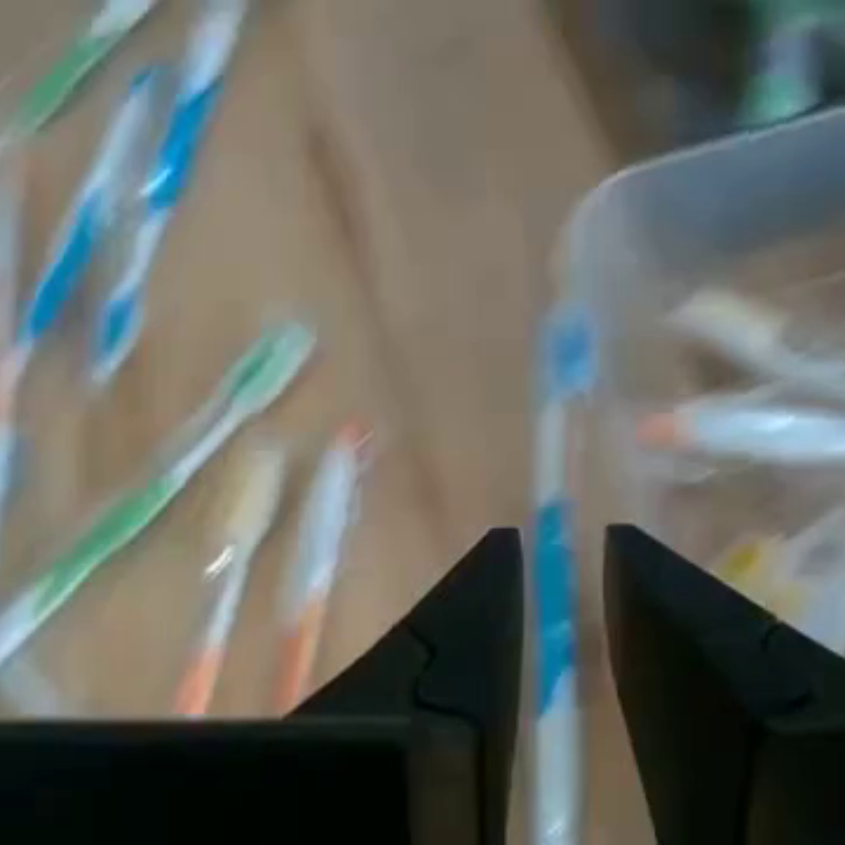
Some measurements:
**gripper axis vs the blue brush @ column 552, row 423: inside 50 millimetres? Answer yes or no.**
Yes.

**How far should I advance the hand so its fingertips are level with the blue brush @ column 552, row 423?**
Around 13.7 centimetres.

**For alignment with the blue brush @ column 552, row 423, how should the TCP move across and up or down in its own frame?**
0.6 centimetres right; 3.2 centimetres down.

